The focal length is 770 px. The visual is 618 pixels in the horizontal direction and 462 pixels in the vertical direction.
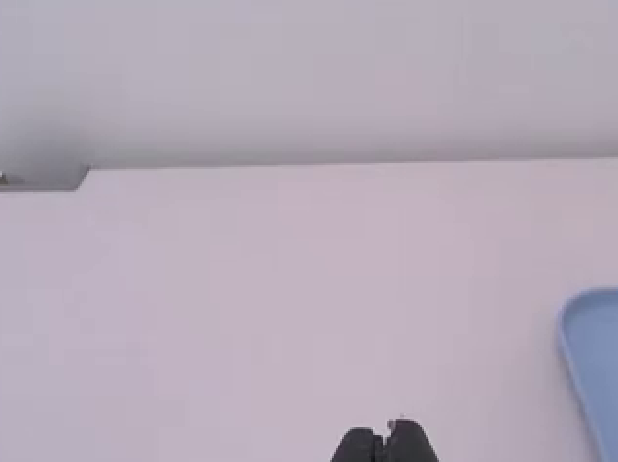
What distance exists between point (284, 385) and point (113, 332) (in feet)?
0.354

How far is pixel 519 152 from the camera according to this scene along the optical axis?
590 millimetres

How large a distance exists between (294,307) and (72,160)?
0.888 ft

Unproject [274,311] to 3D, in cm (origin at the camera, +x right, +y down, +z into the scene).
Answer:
(-1.9, 4.6, 44.6)

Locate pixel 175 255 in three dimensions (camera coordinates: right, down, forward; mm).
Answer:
(-84, 15, 499)

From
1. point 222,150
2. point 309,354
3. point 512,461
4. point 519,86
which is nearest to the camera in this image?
point 512,461

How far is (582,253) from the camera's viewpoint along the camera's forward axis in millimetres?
472

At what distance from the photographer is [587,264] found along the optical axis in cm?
46.2

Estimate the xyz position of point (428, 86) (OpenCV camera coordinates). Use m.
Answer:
(0.090, -0.109, 0.565)

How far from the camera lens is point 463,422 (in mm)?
368

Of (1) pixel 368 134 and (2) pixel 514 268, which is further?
(1) pixel 368 134

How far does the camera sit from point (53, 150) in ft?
2.036

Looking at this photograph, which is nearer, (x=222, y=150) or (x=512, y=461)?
(x=512, y=461)

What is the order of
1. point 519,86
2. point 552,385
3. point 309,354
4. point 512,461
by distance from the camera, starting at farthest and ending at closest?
1. point 519,86
2. point 309,354
3. point 552,385
4. point 512,461

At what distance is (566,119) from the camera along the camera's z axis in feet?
1.873

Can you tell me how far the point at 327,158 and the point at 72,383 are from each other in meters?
0.274

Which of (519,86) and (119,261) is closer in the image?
(119,261)

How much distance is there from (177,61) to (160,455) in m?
0.309

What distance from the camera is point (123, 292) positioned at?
0.471m

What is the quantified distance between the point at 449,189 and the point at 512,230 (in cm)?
6.5

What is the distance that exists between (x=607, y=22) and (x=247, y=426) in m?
0.377

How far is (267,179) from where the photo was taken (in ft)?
1.885

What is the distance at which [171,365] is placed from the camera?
1.361 ft
